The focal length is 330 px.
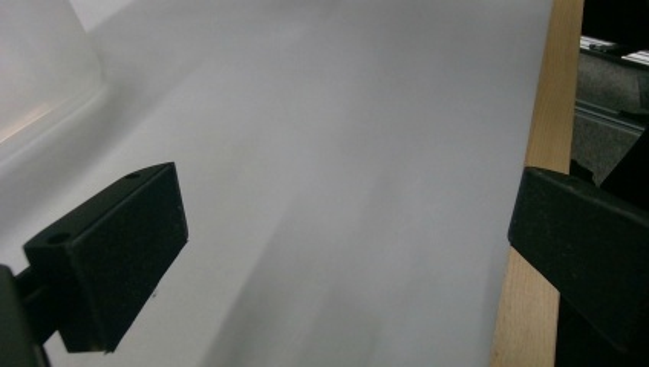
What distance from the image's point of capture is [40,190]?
0.153m

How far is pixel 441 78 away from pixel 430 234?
11.3cm

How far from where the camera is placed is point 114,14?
0.755ft

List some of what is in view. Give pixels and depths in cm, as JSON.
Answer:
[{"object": "white sheet", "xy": [345, 153], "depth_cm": 17.6}]

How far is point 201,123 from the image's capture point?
18.2cm

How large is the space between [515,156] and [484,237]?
0.057m

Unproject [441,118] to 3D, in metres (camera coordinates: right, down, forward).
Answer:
(0.068, -0.038, 0.194)

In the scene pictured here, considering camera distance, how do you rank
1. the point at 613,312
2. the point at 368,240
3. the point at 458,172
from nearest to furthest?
the point at 613,312
the point at 368,240
the point at 458,172

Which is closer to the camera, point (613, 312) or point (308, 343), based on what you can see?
point (613, 312)

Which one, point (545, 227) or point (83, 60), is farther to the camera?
point (83, 60)

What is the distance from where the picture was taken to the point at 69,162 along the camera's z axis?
0.163 m

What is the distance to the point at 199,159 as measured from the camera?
0.168m

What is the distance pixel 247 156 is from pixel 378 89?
0.092 meters

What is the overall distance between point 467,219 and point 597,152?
916 millimetres

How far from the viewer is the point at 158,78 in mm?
199

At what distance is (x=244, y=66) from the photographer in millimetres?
210

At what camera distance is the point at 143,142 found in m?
0.172

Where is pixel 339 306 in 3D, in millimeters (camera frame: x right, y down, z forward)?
(6, 49, 132)
